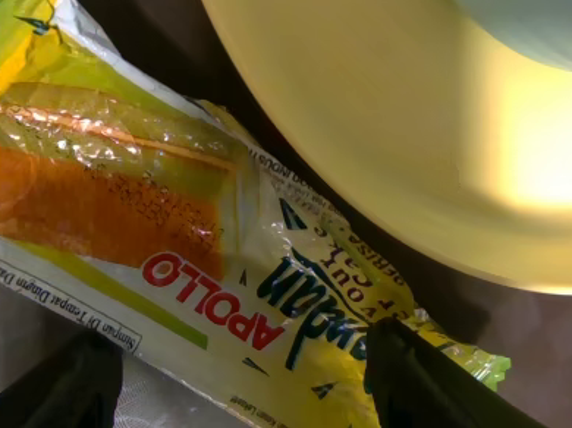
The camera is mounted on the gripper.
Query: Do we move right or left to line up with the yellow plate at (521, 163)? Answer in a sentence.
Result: To bring the tool in line with the yellow plate at (521, 163), nudge it right.
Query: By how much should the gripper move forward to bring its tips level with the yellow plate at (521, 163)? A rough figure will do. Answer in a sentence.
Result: In the pointing direction, the distance still to close between the jaws and the yellow plate at (521, 163) is 3 cm.
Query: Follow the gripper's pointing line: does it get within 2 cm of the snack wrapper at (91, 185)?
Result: No
